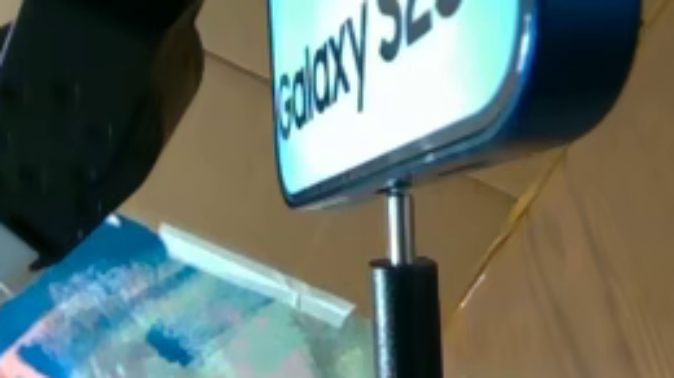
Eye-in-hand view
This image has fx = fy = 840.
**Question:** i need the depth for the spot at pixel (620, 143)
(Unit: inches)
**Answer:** 28.7 inches.

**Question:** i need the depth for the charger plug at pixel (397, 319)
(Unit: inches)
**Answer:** 3.5 inches.

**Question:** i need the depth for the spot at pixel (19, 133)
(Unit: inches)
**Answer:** 9.2 inches.

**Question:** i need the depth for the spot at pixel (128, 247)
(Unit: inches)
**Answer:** 38.6 inches.

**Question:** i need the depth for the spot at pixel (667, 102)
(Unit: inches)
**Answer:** 26.7 inches.

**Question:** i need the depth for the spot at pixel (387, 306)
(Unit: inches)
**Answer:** 3.5 inches.

